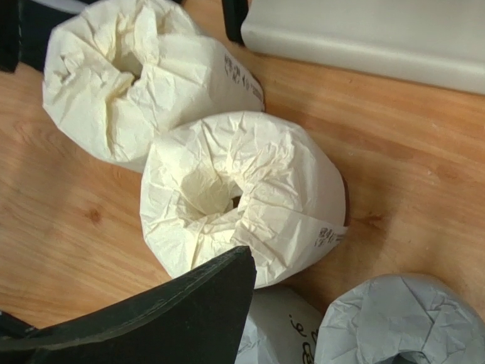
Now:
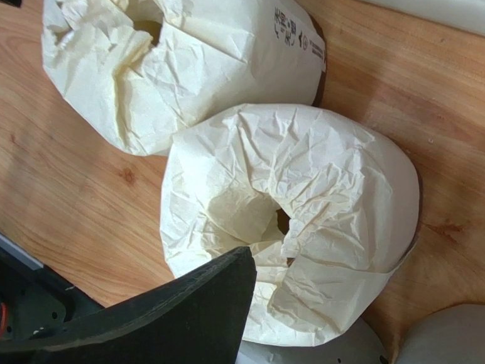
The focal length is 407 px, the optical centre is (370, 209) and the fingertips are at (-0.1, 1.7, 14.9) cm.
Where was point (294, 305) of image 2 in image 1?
[250, 238]
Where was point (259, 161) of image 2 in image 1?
[218, 149]
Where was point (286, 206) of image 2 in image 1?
[240, 179]
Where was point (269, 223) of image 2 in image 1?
[226, 207]
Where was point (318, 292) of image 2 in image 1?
[267, 228]
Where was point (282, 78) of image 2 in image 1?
[231, 105]
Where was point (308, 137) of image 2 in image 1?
[253, 129]
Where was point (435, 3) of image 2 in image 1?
[341, 55]
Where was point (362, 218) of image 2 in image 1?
[295, 175]
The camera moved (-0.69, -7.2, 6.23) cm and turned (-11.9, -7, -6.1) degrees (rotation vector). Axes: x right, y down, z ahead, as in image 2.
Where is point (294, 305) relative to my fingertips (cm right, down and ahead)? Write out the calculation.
Match in image 1: (250, 238)
Lens distortion: small
With the camera's turn undone = (250, 238) rotated by (11.9, 7, 6.1) degrees = (304, 143)
Shift in y = 143 - 305 = -162 px
Pixels from centre = 143 - 209 = -66 px
Depth = (focal length * move down - pixels from centre * move ahead) / shift = (407 * (-7.2) - (-66) * 6.23) / (-162) = (-2930.4 - (-411.18)) / (-162) = -2519.22 / (-162) = 15.6 cm
Right of the camera = (x - centre x) * depth / focal length = (294 - 370) * 15.6 / 407 = -2.9 cm
Down from the camera = (y - centre y) * depth / focal length = (305 - 209) * 15.6 / 407 = 3.7 cm
From the fingertips = (right, down, depth) - fingertips = (-2.9, 3.7, 15.6) - (-0.1, 1.7, 14.9) = (-2.8, 2.0, 0.7) cm
Between the fingers? maybe
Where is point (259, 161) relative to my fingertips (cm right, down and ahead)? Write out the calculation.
Match in image 1: (218, 149)
Lens distortion: small
With the camera's turn undone = (218, 149) rotated by (11.9, 7, 6.1) degrees = (277, 49)
Shift in y = 49 - 161 = -112 px
Pixels from centre = 49 - 209 = -160 px
Depth = (focal length * move down - pixels from centre * move ahead) / shift = (407 * (-7.2) - (-160) * 6.23) / (-112) = (-2930.4 - (-996.8)) / (-112) = -1933.6 / (-112) = 17.3 cm
Right of the camera = (x - centre x) * depth / focal length = (259 - 370) * 17.3 / 407 = -4.7 cm
Down from the camera = (y - centre y) * depth / focal length = (161 - 209) * 17.3 / 407 = -2.0 cm
From the fingertips = (right, down, depth) - fingertips = (-4.7, -2.0, 17.3) - (-0.1, 1.7, 14.9) = (-4.6, -3.7, 2.4) cm
Between the fingers? no
